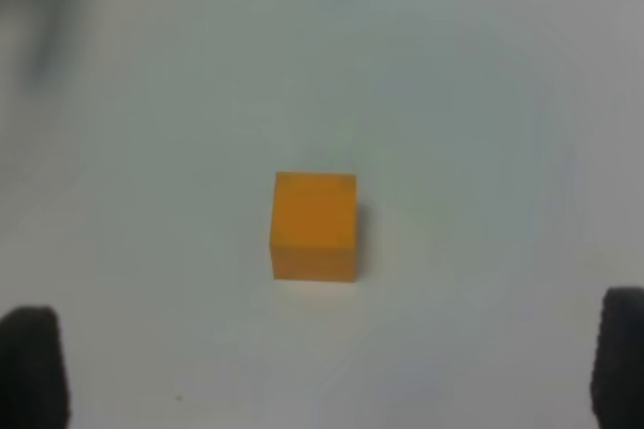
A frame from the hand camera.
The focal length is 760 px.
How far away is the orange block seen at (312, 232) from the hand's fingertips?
Approximately 235 mm.

